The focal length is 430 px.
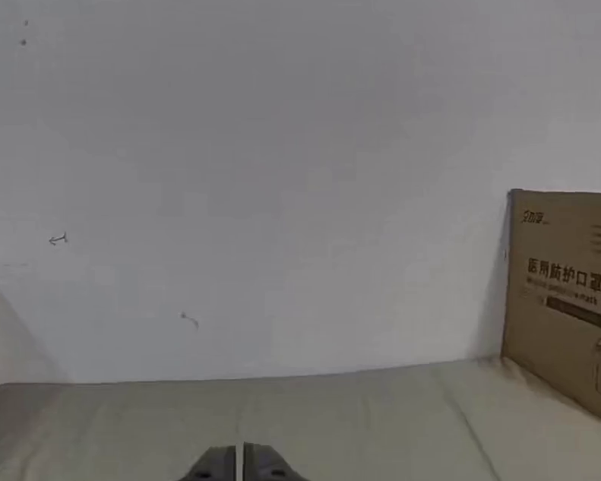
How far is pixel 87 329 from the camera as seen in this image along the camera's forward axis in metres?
1.01

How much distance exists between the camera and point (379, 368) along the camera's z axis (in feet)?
3.88

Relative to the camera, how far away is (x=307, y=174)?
3.575 ft

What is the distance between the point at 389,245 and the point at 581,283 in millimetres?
512

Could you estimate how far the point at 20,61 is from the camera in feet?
2.99

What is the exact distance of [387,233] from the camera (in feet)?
3.76

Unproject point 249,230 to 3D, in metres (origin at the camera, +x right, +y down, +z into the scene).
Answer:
(-0.126, -0.025, 1.073)

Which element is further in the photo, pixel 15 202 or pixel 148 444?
pixel 15 202

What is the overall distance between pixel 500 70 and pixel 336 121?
22.12 inches

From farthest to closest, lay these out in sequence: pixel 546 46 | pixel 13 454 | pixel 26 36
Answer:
1. pixel 546 46
2. pixel 26 36
3. pixel 13 454

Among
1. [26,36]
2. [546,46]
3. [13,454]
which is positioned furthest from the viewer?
[546,46]

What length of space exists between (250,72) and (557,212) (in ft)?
2.83

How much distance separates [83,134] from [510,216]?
121.2 centimetres

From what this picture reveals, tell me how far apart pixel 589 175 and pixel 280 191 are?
3.478 feet

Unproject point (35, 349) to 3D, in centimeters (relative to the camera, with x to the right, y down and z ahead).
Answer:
(-70.7, 28.8, 98.3)

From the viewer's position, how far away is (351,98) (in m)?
1.09

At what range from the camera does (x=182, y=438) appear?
77.0 cm

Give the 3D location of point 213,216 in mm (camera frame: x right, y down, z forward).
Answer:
(-213, -61, 1053)

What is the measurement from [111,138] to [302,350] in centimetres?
74.1

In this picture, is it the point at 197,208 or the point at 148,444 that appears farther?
the point at 197,208

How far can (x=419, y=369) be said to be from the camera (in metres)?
1.14

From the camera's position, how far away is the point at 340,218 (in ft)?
3.66

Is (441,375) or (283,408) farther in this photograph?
(441,375)
